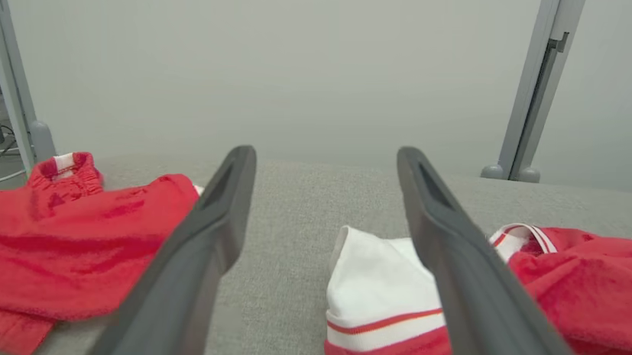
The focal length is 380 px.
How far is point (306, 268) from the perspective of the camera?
29.7 centimetres

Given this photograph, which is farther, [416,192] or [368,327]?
[368,327]

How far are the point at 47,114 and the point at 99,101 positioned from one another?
139 millimetres

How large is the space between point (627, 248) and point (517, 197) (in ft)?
0.512

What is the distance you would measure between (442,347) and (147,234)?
8.08 inches

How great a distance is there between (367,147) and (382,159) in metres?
0.040

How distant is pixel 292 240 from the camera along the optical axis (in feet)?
1.070

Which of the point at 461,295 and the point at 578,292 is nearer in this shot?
the point at 461,295

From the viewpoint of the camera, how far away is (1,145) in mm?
1176

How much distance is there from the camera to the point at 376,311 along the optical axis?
22.0 cm

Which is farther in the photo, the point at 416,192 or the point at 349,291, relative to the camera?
the point at 349,291

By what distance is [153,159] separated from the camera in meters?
0.477

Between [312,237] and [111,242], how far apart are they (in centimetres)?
14.9

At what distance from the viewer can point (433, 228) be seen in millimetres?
78

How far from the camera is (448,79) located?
63.8cm

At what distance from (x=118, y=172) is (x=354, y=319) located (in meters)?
0.345

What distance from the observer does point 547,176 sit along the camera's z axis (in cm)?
70.5

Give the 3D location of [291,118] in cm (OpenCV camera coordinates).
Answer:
(-4.6, -11.4, 72.5)

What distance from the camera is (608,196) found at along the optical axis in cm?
41.0

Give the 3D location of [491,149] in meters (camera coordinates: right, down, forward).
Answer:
(0.334, -0.052, 0.694)

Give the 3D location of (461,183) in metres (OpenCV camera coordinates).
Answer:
(0.167, 0.008, 0.424)

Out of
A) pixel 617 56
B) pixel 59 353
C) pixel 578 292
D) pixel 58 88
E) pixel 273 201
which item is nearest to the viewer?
pixel 578 292

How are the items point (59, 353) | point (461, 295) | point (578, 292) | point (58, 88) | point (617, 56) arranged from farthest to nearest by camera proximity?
point (58, 88) > point (617, 56) > point (59, 353) > point (578, 292) > point (461, 295)
